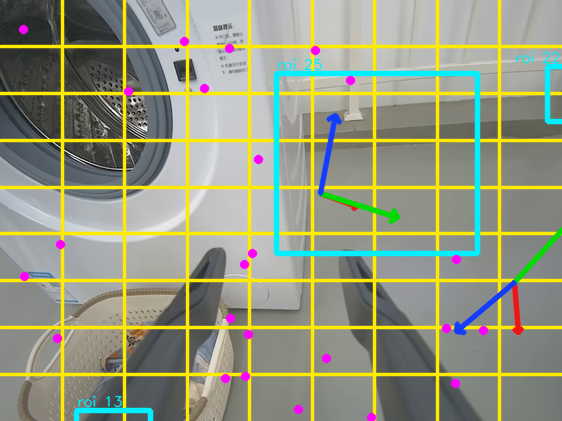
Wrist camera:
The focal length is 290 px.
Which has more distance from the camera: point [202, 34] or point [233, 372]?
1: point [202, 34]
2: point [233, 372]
2
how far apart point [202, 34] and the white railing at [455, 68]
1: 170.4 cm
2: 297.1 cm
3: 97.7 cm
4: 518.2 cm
3
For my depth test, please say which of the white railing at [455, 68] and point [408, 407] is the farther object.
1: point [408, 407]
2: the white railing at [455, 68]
2
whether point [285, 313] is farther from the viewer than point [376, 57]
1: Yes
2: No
2
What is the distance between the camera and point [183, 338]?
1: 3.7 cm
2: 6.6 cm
2
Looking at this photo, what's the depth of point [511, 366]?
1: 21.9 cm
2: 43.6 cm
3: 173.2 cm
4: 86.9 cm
2
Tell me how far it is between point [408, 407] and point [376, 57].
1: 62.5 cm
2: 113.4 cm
2
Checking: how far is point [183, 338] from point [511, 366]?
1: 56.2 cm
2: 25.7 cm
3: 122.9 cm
1
